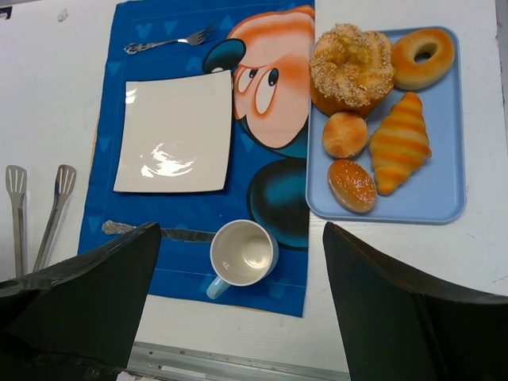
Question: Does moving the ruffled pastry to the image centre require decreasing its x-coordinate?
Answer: yes

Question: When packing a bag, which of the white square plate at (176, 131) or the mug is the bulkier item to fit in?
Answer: the white square plate

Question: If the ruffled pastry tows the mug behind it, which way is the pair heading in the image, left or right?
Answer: right

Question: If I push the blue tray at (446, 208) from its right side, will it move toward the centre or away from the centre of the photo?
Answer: toward the centre

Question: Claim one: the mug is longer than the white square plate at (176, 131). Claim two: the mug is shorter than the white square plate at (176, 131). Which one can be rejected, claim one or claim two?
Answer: claim one

